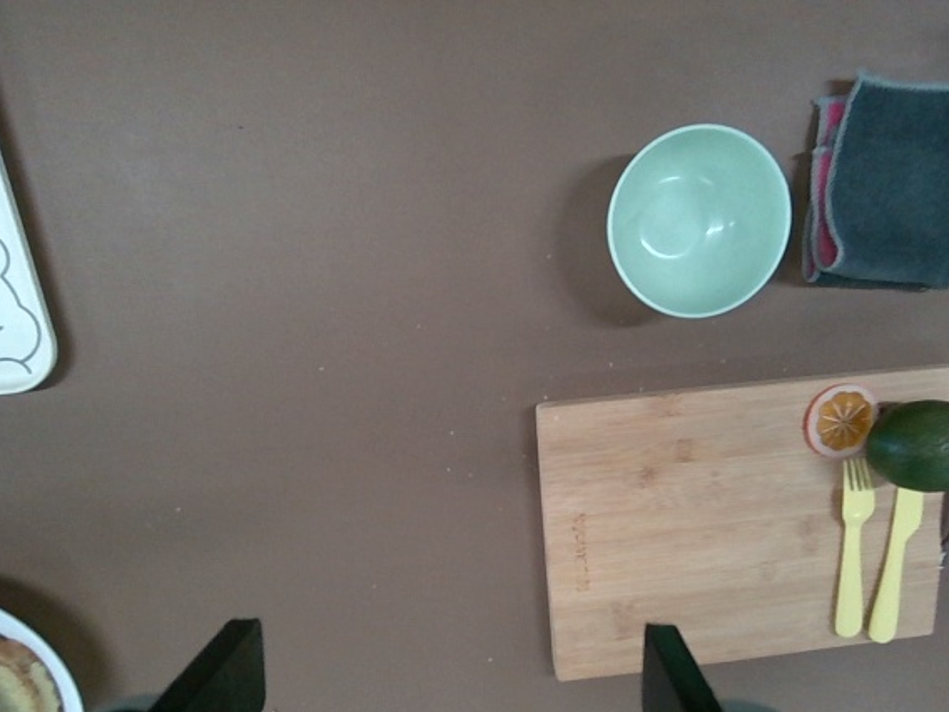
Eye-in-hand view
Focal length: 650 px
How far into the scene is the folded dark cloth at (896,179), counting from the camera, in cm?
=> 44.8 cm or so.
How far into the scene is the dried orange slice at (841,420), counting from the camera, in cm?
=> 48.9 cm or so.
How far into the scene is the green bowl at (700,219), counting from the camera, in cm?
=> 44.9 cm or so.
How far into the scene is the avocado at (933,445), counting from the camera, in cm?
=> 44.2 cm or so.
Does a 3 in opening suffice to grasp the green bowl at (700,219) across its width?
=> no
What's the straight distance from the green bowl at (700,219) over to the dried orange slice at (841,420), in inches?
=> approx 7.4 in
